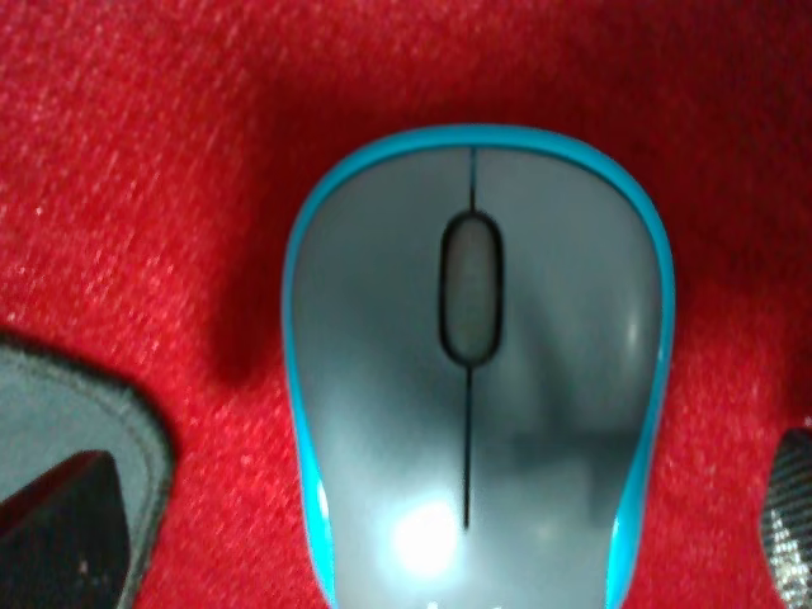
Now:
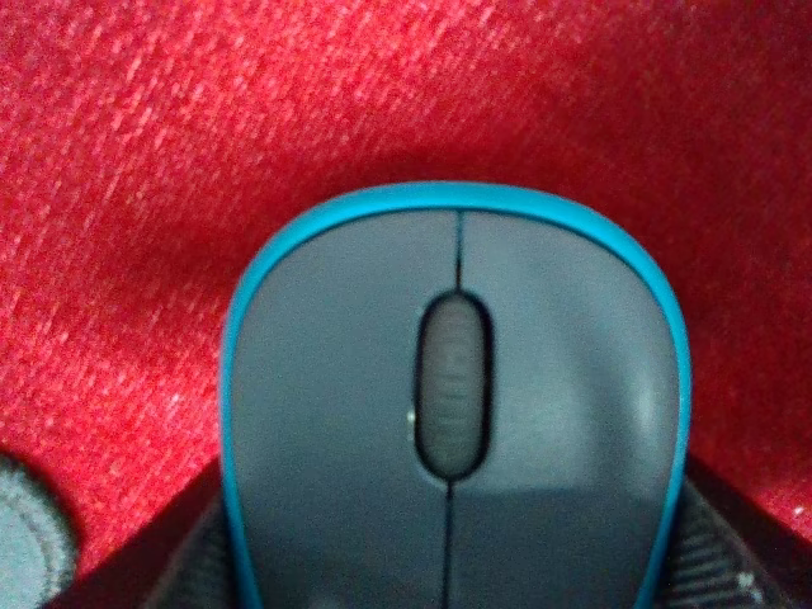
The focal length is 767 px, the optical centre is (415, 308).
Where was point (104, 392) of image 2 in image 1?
[203, 320]
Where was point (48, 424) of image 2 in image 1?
[154, 347]
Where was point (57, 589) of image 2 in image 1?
[157, 497]
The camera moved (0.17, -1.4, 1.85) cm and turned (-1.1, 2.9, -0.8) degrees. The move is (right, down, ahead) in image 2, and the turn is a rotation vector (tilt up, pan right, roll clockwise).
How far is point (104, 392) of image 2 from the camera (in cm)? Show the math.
In image 1: (203, 320)
Lens distortion: small
Corrected for the turn = (203, 320) rotated by (1.1, -2.9, 0.8) degrees = (161, 302)
Shift in y = 302 − 392 = -90 px
Pixels from centre = 302 − 308 = -6 px
Depth = (focal length × move down − pixels from centre × move ahead) / shift = (767 × (-1.4) − (-6) × 1.85) / (-90) = (-1073.8 − (-11.1)) / (-90) = -1062.7 / (-90) = 11.8 cm
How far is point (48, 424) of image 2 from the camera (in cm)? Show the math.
In image 1: (154, 347)
Lens distortion: small
Corrected for the turn = (154, 347) rotated by (1.1, -2.9, 0.8) degrees = (110, 329)
Shift in y = 329 − 424 = -95 px
Pixels from centre = 329 − 308 = 21 px
Depth = (focal length × move down − pixels from centre × move ahead) / shift = (767 × (-1.4) − 21 × 1.85) / (-95) = (-1073.8 − 38.85) / (-95) = -1112.65 / (-95) = 11.7 cm
